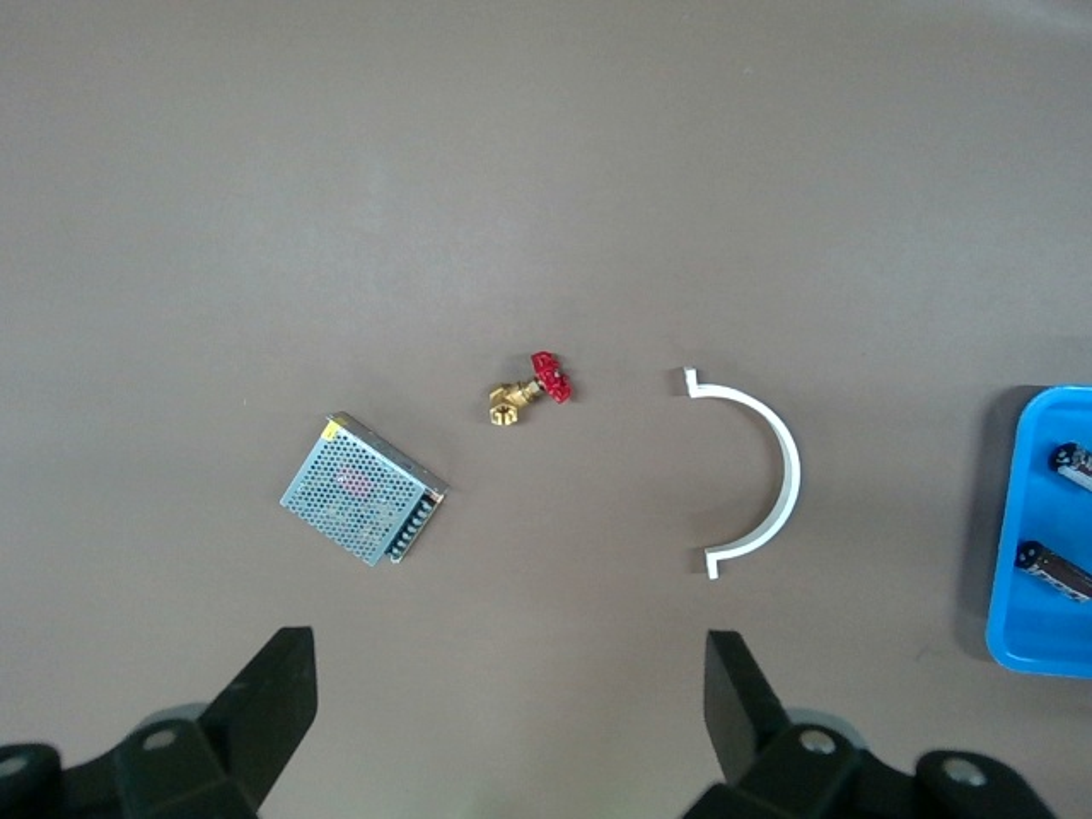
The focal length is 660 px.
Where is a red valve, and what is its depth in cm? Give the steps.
Position in the image: (548, 371)
Edge pixels: (538, 353), (564, 402)
Apparent size = sqrt((564 - 538)^2 + (402 - 353)^2) = 55 px
Real size: about 4.8 cm
Depth = focal length * real size / apparent size = 660 * 4.8 / 55 = 57.6 cm
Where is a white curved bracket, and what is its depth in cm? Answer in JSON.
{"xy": [763, 533], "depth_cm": 60.9}
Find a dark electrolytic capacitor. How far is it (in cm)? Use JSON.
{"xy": [1036, 558], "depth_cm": 58.9}
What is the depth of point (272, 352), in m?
0.65
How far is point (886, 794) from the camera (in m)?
0.10
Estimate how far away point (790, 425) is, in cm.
61.6
